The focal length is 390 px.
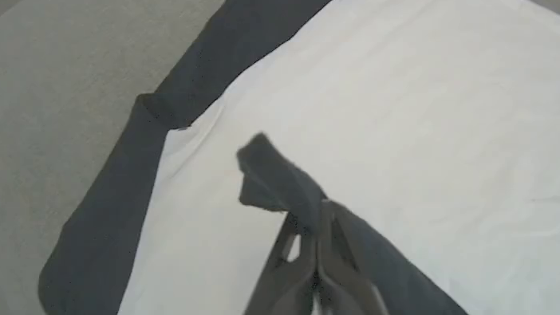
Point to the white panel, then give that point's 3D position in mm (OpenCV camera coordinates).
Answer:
(507, 128), at (151, -19, 252)

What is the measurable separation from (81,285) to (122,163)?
89 mm

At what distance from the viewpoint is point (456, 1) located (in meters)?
0.318

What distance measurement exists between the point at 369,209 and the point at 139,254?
0.152 metres

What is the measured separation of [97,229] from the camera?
27.7 centimetres

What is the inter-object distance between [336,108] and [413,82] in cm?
5.9

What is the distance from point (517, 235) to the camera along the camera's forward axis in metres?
0.218

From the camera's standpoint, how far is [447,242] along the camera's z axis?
0.222m

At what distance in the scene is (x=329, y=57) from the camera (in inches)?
11.95

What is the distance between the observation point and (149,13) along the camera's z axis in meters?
0.376

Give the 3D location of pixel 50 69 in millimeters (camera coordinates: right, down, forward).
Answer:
(-208, -80, 368)

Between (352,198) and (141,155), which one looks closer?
(352,198)

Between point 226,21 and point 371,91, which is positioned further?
point 226,21

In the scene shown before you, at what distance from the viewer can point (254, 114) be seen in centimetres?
28.9

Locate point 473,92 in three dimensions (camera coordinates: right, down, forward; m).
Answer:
(0.136, -0.046, 0.269)

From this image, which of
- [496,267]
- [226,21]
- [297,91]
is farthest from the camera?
[226,21]

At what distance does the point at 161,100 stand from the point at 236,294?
0.167 m

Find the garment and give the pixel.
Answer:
(269, 179)

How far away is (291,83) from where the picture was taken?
29.7cm
